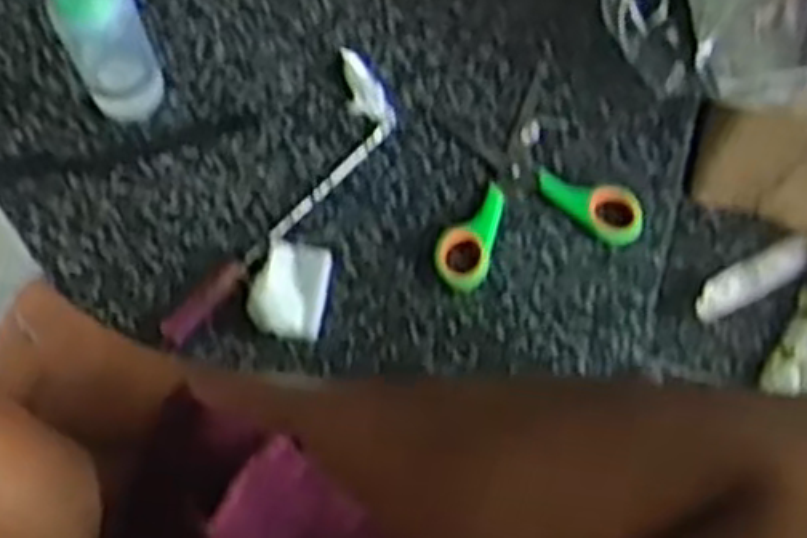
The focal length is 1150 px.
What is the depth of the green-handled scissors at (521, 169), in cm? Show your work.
Opposite edges: (433, 265), (641, 203)
Actual size parallel to the image plane ≈ 12.9 cm
Apparent size = sqrt((641 - 433)^2 + (265 - 203)^2) = 217 px
Depth = focal length * actual size / apparent size = 1150 * 12.9 / 217 = 68.4 cm
